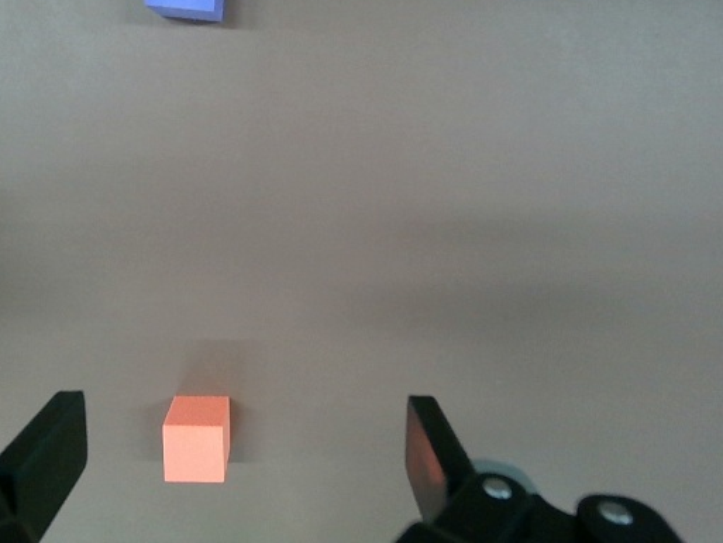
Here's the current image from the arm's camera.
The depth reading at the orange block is 0.55m.
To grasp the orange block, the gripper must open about 0.06m.
